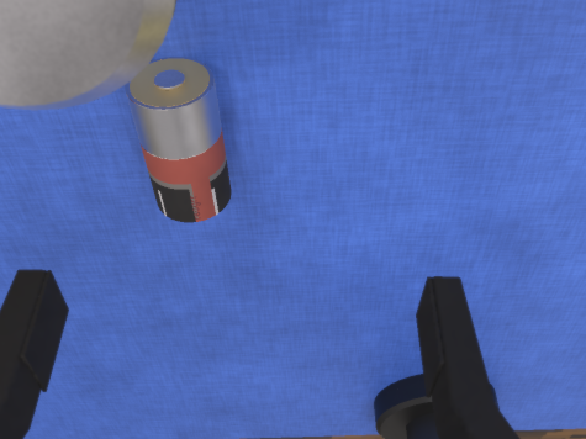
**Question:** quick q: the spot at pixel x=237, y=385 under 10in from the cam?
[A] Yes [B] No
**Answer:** [B] No

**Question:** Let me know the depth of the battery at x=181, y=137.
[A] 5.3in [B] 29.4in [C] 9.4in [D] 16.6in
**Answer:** [C] 9.4in

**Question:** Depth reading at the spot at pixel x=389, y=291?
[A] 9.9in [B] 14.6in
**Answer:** [B] 14.6in

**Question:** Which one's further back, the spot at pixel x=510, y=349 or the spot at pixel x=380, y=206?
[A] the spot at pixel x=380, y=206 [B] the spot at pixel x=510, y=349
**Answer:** [B] the spot at pixel x=510, y=349

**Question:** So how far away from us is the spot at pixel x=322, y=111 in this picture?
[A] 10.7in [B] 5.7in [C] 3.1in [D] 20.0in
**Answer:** [A] 10.7in

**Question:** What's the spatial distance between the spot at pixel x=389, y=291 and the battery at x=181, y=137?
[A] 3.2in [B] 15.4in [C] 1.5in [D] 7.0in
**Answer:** [D] 7.0in

